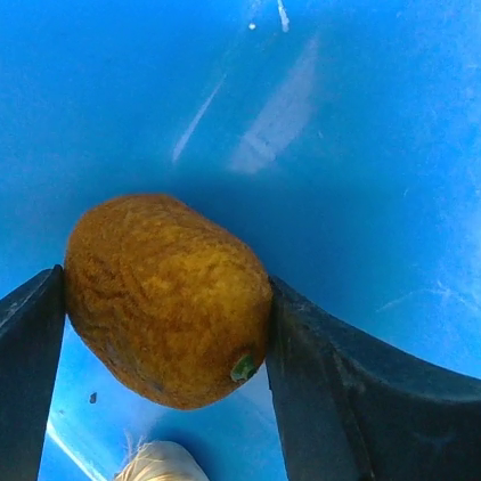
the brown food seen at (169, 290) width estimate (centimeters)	6.2
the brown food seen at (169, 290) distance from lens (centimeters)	11.7
